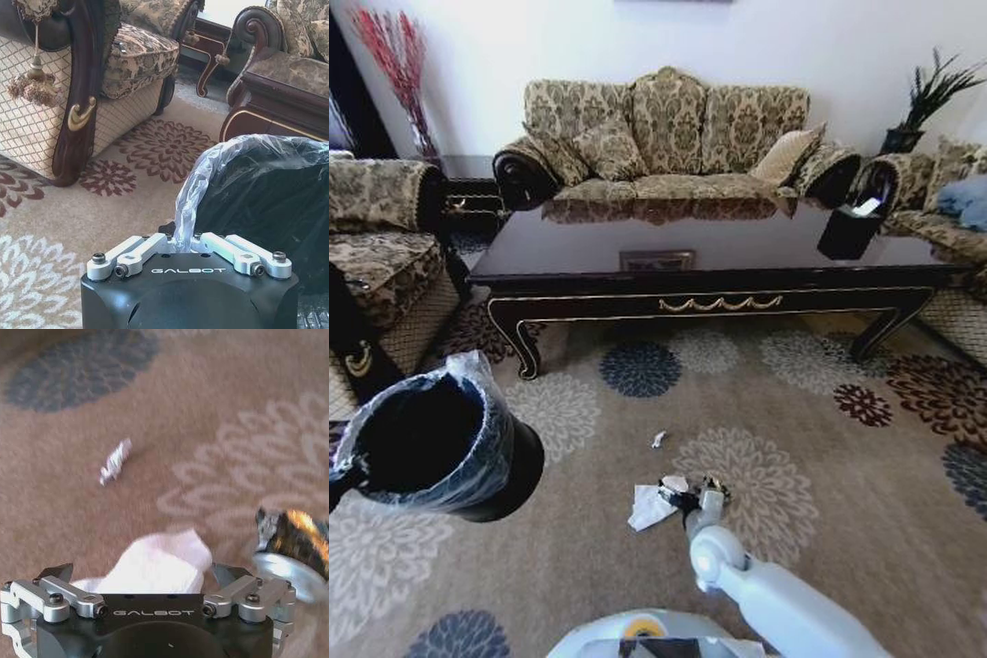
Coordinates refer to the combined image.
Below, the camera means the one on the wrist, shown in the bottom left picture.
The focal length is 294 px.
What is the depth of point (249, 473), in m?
0.36
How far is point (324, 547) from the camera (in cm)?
26.0
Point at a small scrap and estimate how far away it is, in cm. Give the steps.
Location: (114, 461)
Opposite edges: (102, 484), (129, 438)
Size in pixels = √((129 − 102)² + (484 − 438)²) = 53 px
Real size ≈ 7.8 cm
Distance = focal length × real size / size in pixels = 294 × 7.8 / 53 = 43.3 cm
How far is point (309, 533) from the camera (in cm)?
27.3
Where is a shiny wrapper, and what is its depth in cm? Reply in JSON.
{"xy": [310, 548], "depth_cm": 25.5}
